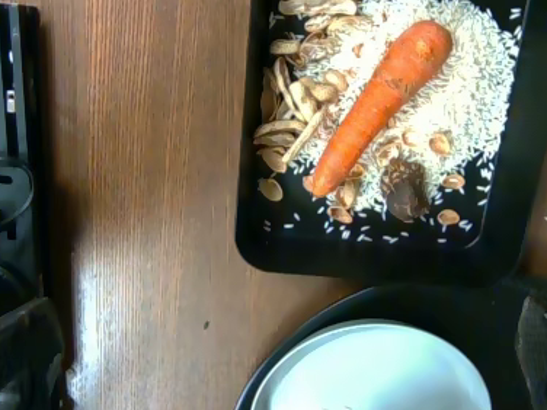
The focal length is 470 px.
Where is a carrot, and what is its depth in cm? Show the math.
Position in the image: (419, 50)
Edges: (313, 174), (442, 26)
Span in the image = sqrt((442 - 313)^2 + (174 - 26)^2) = 196 px
Real span: about 12.4 cm
Depth = focal length * real span / span in the image = 470 * 12.4 / 196 = 29.7 cm
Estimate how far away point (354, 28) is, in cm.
31.2
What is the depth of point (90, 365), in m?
0.37
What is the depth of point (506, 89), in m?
0.32
